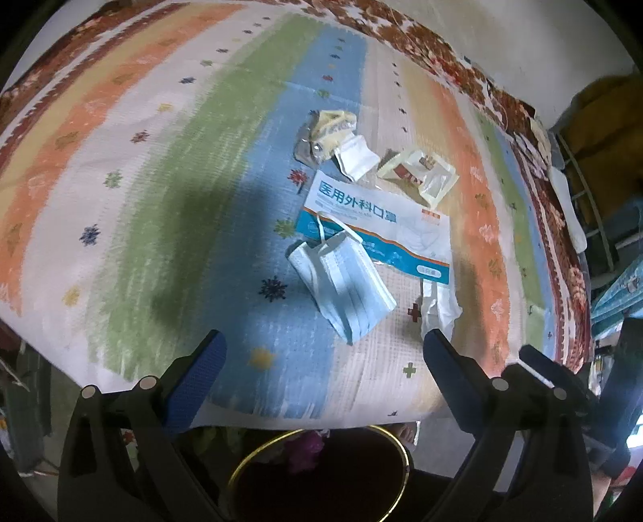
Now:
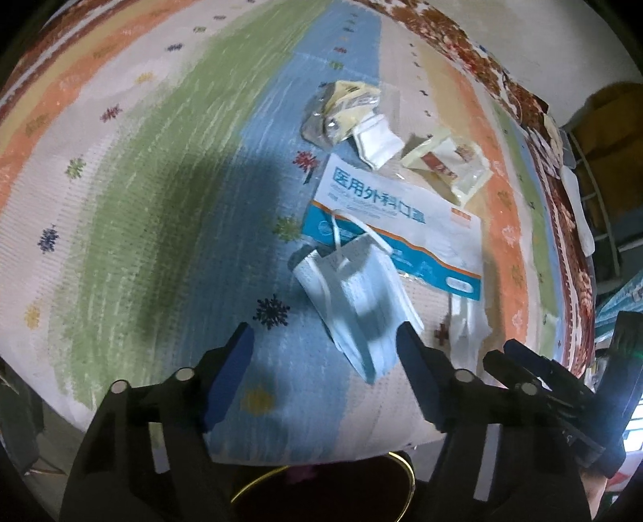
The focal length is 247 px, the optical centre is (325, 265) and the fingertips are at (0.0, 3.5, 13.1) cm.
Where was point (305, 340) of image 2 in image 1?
[298, 310]
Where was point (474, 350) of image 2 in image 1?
[446, 328]
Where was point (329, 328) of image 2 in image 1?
[317, 301]
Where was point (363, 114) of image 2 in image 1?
[344, 137]
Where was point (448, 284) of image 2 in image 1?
[418, 270]
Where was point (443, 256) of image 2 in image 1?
[413, 248]
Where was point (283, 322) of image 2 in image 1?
[281, 296]
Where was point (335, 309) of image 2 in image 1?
[321, 287]
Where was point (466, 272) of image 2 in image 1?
[435, 261]
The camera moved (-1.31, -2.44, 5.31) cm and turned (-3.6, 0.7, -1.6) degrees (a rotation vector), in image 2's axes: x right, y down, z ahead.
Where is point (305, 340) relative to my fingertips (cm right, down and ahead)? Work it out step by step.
In image 1: (298, 310)
Lens distortion: small
With the camera's turn undone = (298, 310) rotated by (3.6, -0.7, 1.6) degrees = (294, 293)
Parallax in y = 293 - 340 = -47 px
Pixels from centre = 293 - 265 = 28 px
Depth = (focal length · move down - pixels from centre · move ahead) / parallax = (247 · (-2.44) - 28 · 5.31) / (-47) = (-602.68 - 148.68) / (-47) = -751.36 / (-47) = 16.0 cm
Right of the camera = (x - centre x) · depth / focal length = (305 - 325) · 16.0 / 247 = -1.3 cm
Down from the camera = (y - centre y) · depth / focal length = (340 - 265) · 16.0 / 247 = 4.9 cm
From the fingertips = (right, down, depth) - fingertips = (-1.3, 4.9, 16.0) - (0.0, 3.5, 13.1) = (-1.3, 1.4, 2.9) cm
If I closed now, would that point be between the fingertips? no
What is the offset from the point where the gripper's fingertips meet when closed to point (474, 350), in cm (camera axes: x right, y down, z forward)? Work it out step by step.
In image 1: (446, 328)
Lens distortion: too large to triangulate
Depth by eye ≈ 19.5 cm
Right of the camera ≈ 14.3 cm
Down from the camera ≈ 8.1 cm
From the fingertips = (right, down, depth) - fingertips = (14.3, 8.1, 19.5) - (0.0, 3.5, 13.1) = (14.3, 4.6, 6.4) cm
If I closed now, would that point be between the fingertips? no
